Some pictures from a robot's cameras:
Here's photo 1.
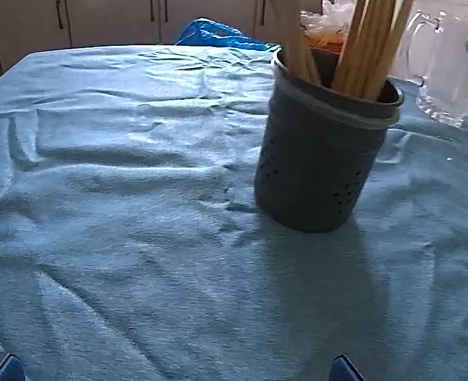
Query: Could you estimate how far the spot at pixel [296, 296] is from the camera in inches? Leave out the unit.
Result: 7.9
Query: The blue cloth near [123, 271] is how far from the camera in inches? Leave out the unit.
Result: 7.7
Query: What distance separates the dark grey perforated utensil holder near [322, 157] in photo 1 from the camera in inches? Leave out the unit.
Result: 8.0
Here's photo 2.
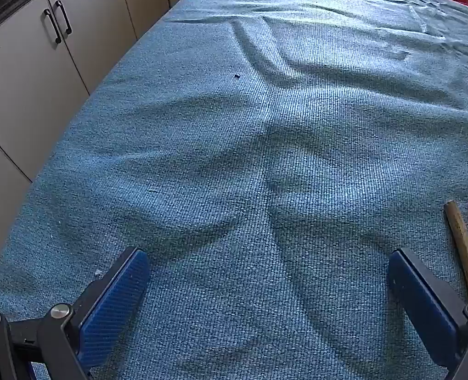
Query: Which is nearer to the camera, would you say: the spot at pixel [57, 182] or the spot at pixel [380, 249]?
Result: spot at pixel [380, 249]
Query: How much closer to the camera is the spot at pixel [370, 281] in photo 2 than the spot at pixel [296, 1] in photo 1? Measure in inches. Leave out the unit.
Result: 3.6
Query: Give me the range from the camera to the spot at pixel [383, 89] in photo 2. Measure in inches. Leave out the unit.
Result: 6.5
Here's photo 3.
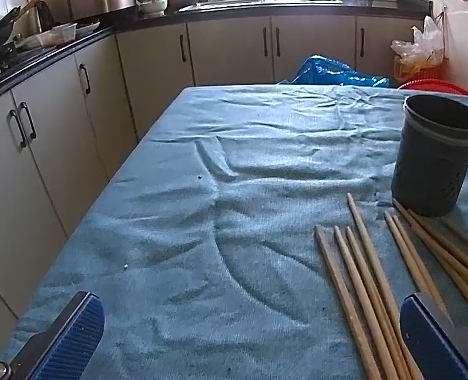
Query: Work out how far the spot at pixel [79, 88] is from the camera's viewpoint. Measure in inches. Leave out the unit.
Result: 49.7
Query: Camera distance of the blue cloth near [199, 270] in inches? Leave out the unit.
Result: 11.4
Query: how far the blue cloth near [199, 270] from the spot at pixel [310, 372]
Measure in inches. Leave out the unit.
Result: 5.0
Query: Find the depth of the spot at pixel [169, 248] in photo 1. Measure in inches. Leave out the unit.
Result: 8.4
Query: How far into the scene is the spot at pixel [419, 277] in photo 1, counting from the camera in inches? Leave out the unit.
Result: 8.8
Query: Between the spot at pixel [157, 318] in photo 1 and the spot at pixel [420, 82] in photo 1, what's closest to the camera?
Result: spot at pixel [157, 318] in photo 1
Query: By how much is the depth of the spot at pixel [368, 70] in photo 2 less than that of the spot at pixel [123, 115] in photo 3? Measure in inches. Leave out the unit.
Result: 58.7
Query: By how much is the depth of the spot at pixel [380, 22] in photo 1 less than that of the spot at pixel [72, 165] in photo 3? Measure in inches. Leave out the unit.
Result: 41.1
